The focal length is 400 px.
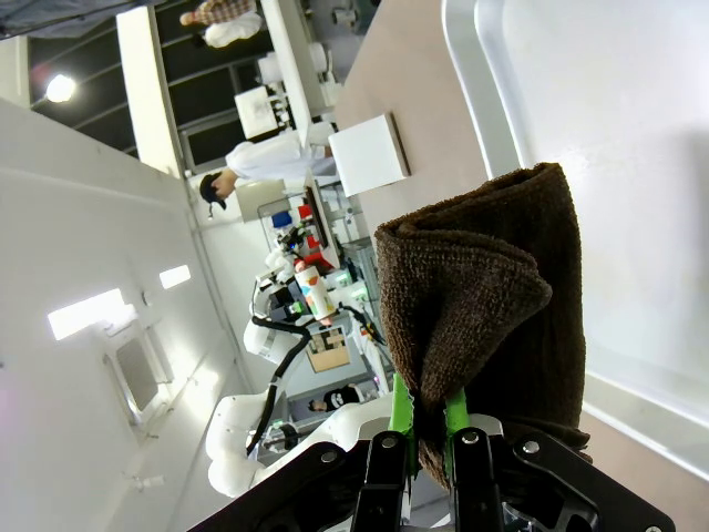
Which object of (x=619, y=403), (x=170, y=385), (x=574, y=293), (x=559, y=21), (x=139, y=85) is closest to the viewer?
(x=574, y=293)

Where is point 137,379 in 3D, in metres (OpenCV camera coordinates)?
(-1.603, 0.771, 2.734)

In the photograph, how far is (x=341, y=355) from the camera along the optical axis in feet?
10.760

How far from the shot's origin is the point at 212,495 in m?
3.120

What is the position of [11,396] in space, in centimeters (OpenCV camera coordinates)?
(-163.0, 57.0, 140.3)

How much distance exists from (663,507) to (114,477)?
2.631 meters

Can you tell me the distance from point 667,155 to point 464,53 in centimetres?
20.0

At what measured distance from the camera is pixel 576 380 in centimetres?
13.5

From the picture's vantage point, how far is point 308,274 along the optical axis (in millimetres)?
777

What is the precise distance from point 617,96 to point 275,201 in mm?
6050

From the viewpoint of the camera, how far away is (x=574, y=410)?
136 mm

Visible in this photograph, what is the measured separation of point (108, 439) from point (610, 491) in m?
2.713

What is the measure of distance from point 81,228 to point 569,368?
3.214 metres

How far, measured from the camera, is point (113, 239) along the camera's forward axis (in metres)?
3.062

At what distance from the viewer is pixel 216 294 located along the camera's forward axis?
5.754 m

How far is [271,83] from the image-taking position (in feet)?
15.948

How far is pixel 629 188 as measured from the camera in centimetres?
20.0

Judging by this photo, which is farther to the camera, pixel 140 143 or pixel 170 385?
pixel 140 143

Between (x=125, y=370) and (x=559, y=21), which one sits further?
(x=125, y=370)

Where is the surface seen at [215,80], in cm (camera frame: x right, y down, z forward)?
(-209.6, -311.9, 562.9)

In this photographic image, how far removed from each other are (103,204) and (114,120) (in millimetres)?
2835

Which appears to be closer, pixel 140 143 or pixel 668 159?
pixel 668 159

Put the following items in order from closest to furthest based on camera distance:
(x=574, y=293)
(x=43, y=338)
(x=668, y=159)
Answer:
(x=574, y=293)
(x=668, y=159)
(x=43, y=338)
